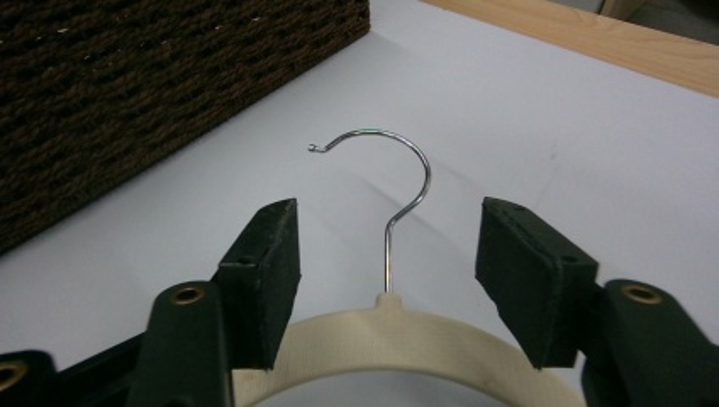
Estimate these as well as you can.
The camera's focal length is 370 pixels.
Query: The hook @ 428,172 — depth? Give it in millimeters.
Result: 201
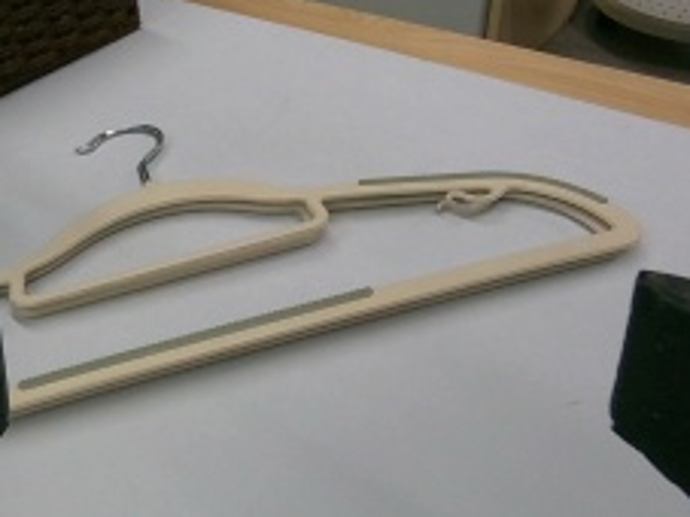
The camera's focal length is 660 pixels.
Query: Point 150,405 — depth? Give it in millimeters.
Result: 251
